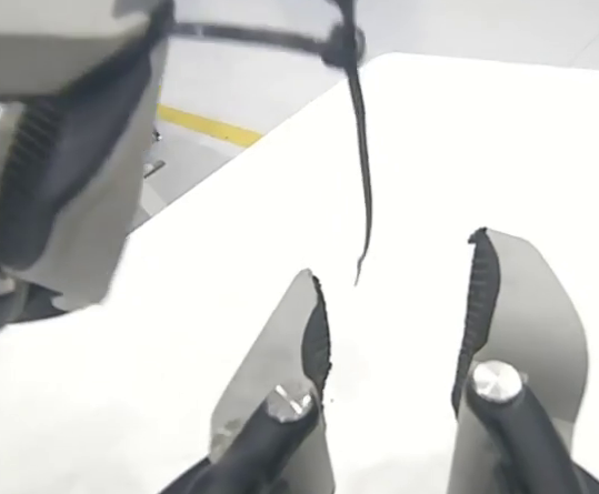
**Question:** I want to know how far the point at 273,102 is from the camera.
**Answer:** Around 7.9 feet.

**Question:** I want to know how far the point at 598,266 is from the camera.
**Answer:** Around 0.9 feet.

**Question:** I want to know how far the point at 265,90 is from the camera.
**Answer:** Around 8.3 feet.

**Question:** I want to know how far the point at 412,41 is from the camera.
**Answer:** Around 7.3 feet.

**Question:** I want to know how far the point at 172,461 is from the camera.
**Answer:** Around 1.1 feet.

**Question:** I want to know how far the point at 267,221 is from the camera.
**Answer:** Around 1.6 feet.

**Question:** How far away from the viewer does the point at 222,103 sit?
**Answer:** Around 8.7 feet.

